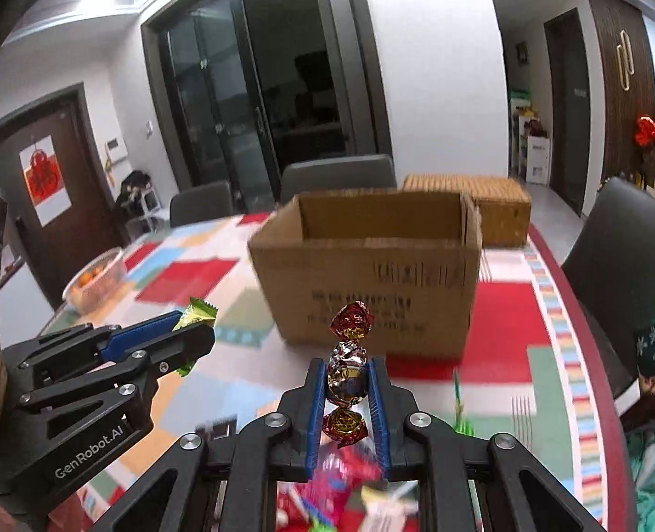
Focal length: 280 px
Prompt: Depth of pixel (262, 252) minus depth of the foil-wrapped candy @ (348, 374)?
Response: 7.2 inches

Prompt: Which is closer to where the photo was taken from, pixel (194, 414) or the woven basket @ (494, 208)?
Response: Pixel (194, 414)

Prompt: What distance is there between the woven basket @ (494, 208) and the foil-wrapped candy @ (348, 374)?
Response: 18.1 inches

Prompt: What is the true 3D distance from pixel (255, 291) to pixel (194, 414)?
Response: 9.6 inches

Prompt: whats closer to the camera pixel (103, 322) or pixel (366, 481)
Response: Pixel (366, 481)

